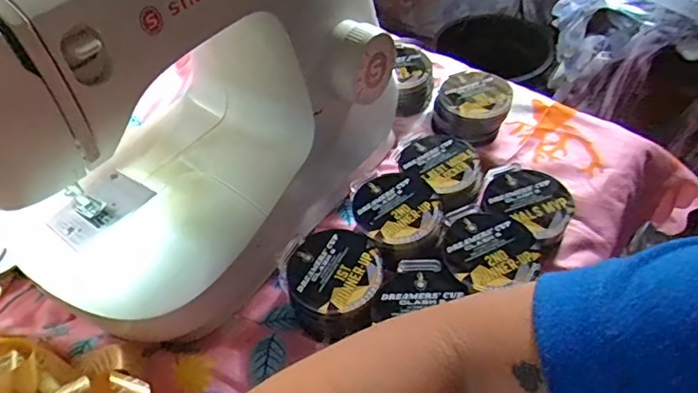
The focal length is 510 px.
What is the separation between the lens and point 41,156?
0.305 metres

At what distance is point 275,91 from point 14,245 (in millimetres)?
233

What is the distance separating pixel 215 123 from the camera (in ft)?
1.494

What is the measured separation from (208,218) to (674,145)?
97.4cm

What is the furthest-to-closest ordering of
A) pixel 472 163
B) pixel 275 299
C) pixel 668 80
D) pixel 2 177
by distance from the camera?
pixel 668 80 > pixel 472 163 > pixel 275 299 > pixel 2 177

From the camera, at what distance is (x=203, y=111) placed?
0.470 m

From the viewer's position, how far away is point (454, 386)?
0.187 metres

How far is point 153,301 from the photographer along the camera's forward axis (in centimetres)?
35.9

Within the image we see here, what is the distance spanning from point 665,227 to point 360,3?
453 mm

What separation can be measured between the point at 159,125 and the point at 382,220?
8.85 inches

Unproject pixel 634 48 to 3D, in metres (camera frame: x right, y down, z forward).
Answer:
(0.520, -0.269, 0.937)

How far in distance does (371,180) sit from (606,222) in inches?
8.62

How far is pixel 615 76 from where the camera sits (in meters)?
1.002

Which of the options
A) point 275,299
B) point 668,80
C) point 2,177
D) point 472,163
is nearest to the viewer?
point 2,177

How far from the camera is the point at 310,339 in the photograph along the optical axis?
40.6 cm

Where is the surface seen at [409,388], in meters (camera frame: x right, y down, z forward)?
(0.021, 0.067, 0.180)

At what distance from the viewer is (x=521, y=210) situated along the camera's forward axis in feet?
1.456

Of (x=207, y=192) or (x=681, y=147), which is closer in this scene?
(x=207, y=192)

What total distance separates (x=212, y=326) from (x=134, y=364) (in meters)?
0.066

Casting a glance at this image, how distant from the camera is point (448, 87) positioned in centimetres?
54.2

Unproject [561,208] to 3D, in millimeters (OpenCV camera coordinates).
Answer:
(181, 11, 439)

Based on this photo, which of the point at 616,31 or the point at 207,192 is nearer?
the point at 207,192

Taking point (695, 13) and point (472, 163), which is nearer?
point (472, 163)
